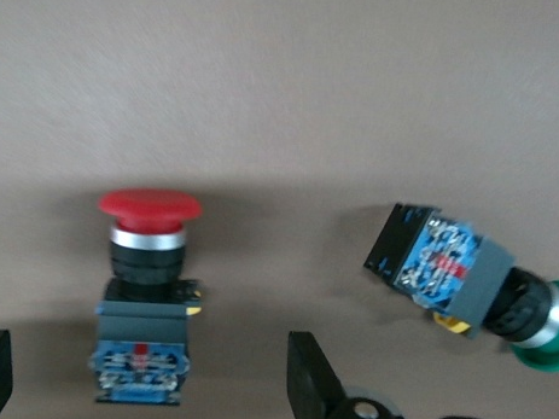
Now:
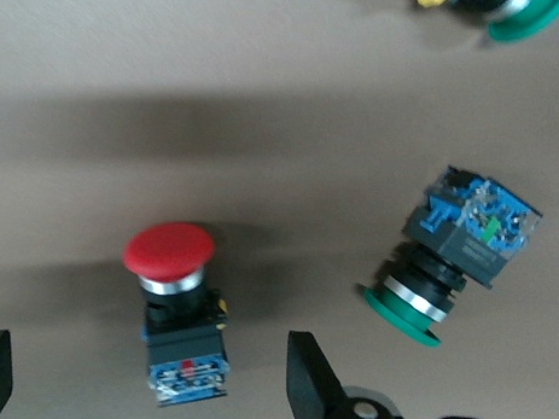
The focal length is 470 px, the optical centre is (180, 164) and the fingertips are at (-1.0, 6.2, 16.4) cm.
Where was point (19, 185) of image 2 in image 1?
out of view
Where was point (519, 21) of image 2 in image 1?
[546, 352]
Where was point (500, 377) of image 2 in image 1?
out of view
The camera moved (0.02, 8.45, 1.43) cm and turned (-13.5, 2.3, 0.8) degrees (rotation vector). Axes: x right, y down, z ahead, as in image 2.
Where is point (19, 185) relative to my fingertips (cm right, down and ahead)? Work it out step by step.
In image 1: out of view, so can't triangulate
Depth by eye ≈ 20.8 cm
Right of the camera = (x − centre x) × depth ÷ focal length = (19 − 180) × 20.8 ÷ 470 = -7.1 cm
Down from the camera = (y − centre y) × depth ÷ focal length = (185 − 164) × 20.8 ÷ 470 = 0.9 cm
From the fingertips = (right, down, depth) − fingertips = (-7.1, 0.9, 20.8) − (-1.0, 6.2, 16.4) = (-6.1, -5.3, 4.4) cm
Between the fingers? no
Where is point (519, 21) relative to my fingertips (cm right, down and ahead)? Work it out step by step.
In image 1: (546, 352)
Lens distortion: small
Corrected for the turn = (546, 352) rotated by (13.5, -2.3, -0.8) degrees = (498, 225)
Disparity in y = 225 − 21 = 204 px
Pixels from centre = 225 − 164 = 61 px
Depth = (focal length × move down − pixels from centre × move ahead) ÷ disparity = (470 × 8.45 − 61 × 1.43) ÷ 204 = (3971.5 − 87.23) ÷ 204 = 3884.27 ÷ 204 = 19.0 cm
Right of the camera ≈ 13.9 cm
Down from the camera ≈ -5.9 cm
From the fingertips = (right, down, depth) − fingertips = (13.9, -5.9, 19.0) − (-1.0, 6.2, 16.4) = (14.9, -12.1, 2.6) cm
Between the fingers? no
